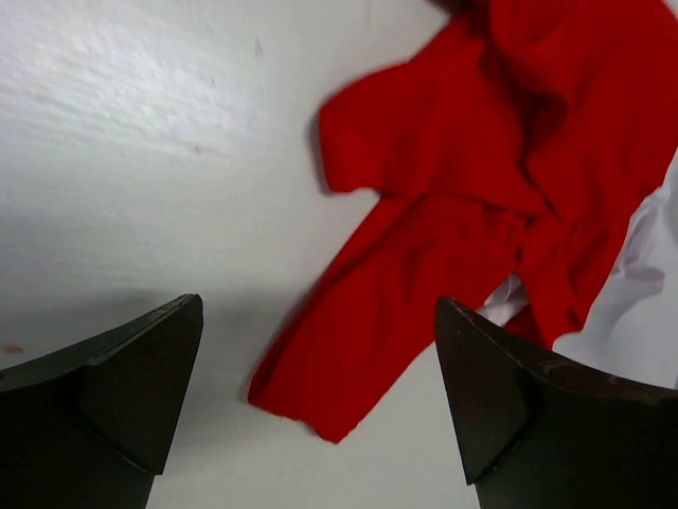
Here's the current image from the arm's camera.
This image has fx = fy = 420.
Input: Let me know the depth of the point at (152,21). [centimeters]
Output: It's about 15.4 cm away.
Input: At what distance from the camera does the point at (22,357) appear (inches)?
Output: I'd estimate 6.0 in.
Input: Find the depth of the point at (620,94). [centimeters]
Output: About 26.6 cm.
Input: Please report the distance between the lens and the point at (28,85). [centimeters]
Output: Around 13.7 cm.
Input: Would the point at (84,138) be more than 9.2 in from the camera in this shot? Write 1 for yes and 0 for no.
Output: 0
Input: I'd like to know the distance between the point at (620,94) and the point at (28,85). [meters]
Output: I'd say 0.319 m.
